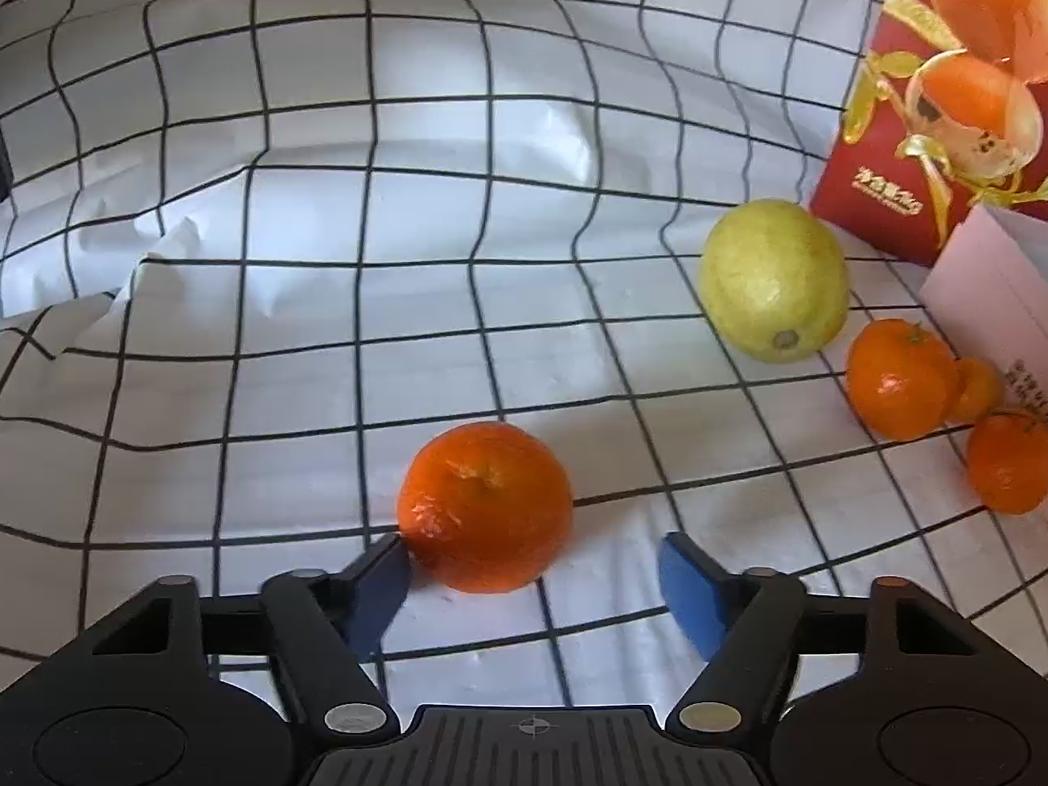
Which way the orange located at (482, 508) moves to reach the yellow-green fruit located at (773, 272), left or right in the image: right.
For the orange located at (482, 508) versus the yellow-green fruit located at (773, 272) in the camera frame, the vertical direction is down.
